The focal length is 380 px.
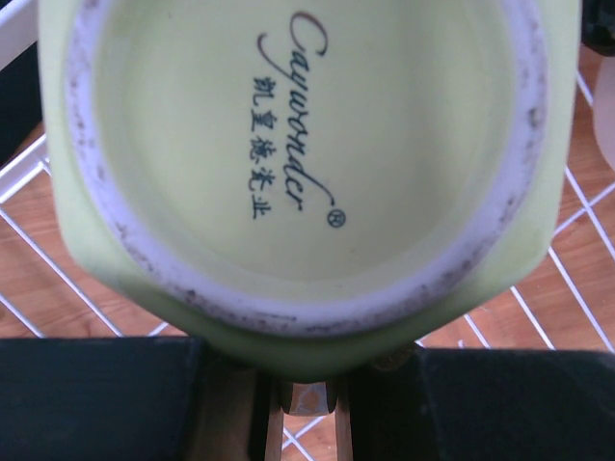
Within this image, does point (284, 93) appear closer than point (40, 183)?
Yes

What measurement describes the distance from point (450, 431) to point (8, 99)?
21.8 cm

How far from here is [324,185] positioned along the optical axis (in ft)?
0.204

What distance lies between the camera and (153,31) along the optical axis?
0.195ft

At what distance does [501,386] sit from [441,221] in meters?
0.033

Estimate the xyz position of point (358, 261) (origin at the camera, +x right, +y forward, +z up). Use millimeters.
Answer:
(8, 62, -5)

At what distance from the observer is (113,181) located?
5.9 cm

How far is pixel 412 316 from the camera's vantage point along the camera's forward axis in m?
0.060

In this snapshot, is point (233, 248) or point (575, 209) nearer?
point (233, 248)

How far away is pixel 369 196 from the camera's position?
0.062 m

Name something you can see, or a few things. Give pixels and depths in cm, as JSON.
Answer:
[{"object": "yellow-green mug", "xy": [307, 144], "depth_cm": 6.2}]

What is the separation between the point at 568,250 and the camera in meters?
0.228

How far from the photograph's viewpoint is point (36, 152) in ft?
0.497

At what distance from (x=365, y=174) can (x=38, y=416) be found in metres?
0.051

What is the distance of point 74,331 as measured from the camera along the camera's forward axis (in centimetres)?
21.2

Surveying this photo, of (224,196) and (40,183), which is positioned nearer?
(224,196)

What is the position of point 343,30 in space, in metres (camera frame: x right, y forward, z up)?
(0.006, 0.060, 0.032)

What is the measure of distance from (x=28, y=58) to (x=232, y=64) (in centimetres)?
15.9
